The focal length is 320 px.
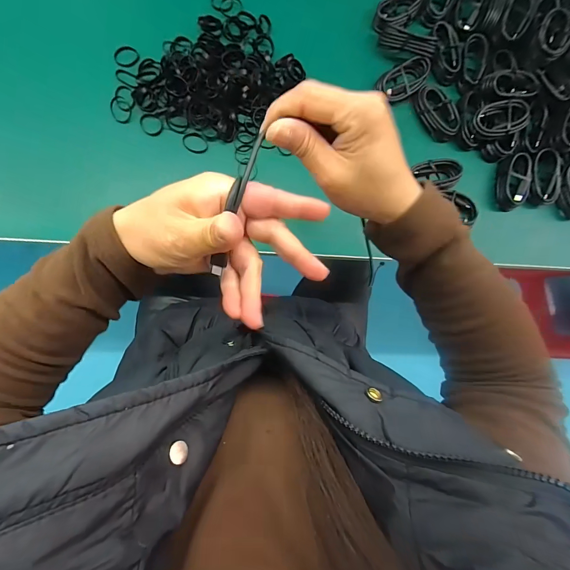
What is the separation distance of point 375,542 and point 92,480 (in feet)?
0.435

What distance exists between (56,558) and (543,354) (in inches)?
12.70

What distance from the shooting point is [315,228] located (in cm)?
50.6

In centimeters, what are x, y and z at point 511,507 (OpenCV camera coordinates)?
(10.5, 10.3, 14.9)

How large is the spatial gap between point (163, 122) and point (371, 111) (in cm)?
28.9

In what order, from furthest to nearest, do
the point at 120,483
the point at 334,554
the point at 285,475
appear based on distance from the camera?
1. the point at 285,475
2. the point at 334,554
3. the point at 120,483

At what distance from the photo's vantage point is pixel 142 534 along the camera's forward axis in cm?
12.9

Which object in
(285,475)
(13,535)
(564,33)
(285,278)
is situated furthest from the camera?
(285,278)

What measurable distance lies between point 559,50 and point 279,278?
0.498 m

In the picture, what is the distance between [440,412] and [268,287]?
46.7 centimetres

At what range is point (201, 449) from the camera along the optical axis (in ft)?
0.550

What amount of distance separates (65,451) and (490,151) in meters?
0.518

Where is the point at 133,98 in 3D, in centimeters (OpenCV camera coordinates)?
(-17.8, -21.8, 37.7)

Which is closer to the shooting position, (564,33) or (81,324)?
(81,324)

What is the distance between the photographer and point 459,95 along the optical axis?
1.428 feet

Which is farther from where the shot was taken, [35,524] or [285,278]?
[285,278]

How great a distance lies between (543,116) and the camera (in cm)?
41.8

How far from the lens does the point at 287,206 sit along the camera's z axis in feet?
0.696

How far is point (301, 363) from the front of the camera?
0.212 meters

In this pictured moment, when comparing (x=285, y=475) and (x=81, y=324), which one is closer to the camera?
(x=285, y=475)

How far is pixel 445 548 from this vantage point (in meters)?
0.145

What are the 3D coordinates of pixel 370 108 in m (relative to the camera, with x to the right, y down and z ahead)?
(0.051, -0.105, 0.192)

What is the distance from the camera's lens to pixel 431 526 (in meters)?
0.152
